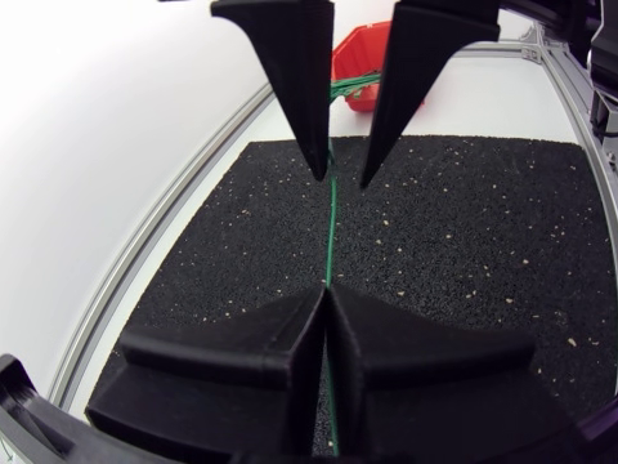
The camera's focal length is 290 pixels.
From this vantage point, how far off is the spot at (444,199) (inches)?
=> 11.9 inches
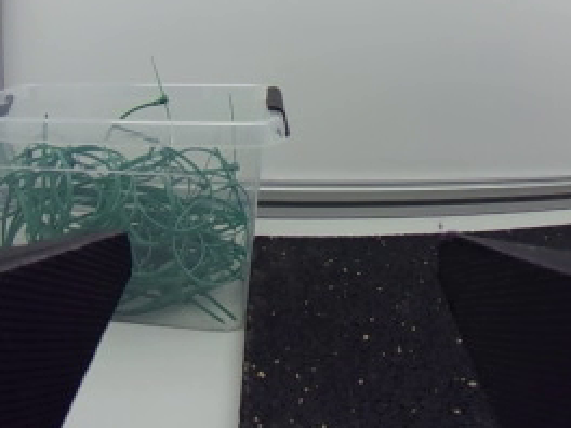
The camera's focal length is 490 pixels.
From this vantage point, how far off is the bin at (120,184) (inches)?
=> 13.0 inches
